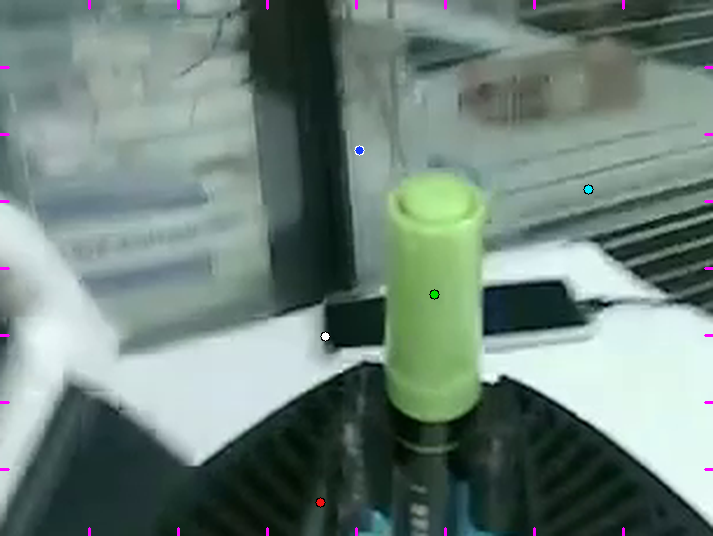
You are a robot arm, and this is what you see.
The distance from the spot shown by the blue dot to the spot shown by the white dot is 6 inches.
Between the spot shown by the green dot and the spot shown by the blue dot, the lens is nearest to the spot shown by the green dot.
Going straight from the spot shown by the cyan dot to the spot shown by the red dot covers 30 inches.
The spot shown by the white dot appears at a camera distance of 26 inches.
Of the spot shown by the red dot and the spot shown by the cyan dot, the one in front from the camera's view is the spot shown by the red dot.
